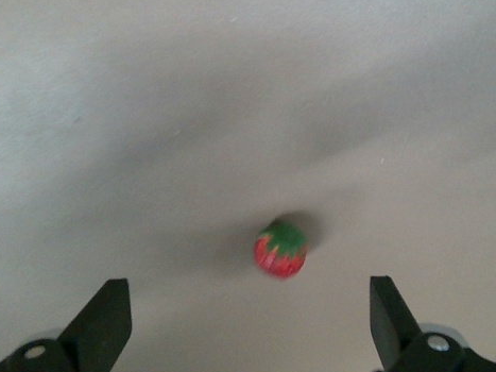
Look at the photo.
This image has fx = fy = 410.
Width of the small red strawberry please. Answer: 3 cm.
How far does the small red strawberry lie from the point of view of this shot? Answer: 24 cm.
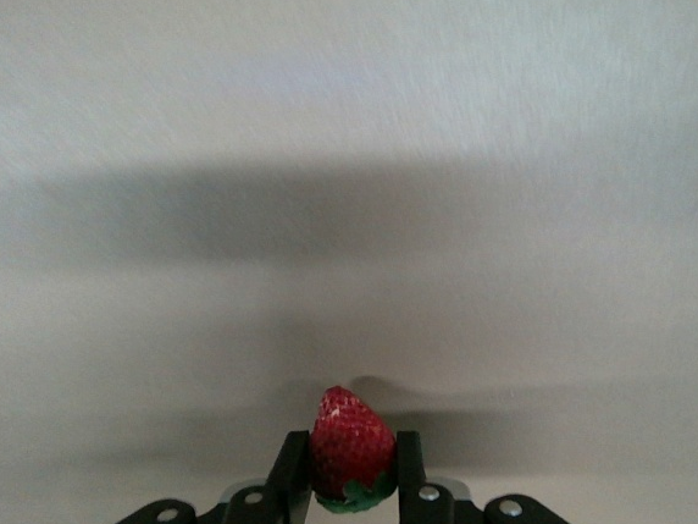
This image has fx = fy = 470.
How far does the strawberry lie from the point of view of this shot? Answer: 14 cm.
